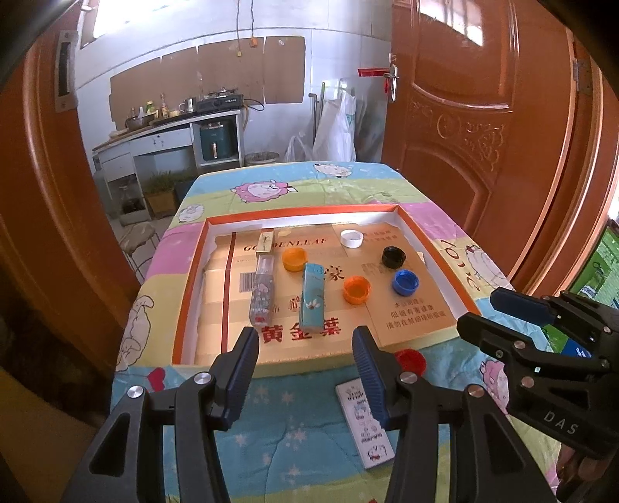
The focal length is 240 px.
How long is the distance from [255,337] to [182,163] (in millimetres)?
2024

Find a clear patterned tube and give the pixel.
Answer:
(263, 294)

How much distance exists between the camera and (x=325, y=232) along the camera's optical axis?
346 millimetres

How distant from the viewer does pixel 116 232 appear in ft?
4.96

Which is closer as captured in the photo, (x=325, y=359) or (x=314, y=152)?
(x=325, y=359)

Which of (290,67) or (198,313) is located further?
(290,67)

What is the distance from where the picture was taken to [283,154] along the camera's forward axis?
190.5 cm

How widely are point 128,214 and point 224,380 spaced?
215.1 cm

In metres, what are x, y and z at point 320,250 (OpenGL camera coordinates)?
(0.017, 0.026, -0.309)

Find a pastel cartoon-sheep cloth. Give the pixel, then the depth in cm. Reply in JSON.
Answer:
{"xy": [271, 194], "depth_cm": 45.1}

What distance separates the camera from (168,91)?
4.339 feet

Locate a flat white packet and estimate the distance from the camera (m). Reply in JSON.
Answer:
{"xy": [364, 422], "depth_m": 0.154}

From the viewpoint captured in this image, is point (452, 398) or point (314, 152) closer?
point (452, 398)

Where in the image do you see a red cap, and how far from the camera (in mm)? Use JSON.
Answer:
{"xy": [412, 360], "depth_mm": 193}

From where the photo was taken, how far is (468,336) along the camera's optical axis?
0.395 feet

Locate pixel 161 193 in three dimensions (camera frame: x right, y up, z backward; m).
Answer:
(-1.127, 0.598, -1.522)

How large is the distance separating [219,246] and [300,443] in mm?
271

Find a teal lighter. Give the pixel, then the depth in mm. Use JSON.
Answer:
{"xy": [312, 298], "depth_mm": 237}

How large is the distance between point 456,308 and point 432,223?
0.21 m

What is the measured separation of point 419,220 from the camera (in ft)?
1.29

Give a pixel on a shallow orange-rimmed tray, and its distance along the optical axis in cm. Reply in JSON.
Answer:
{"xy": [213, 290], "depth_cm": 25.7}

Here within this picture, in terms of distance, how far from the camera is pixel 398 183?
52.7cm

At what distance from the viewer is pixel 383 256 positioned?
28.8 centimetres
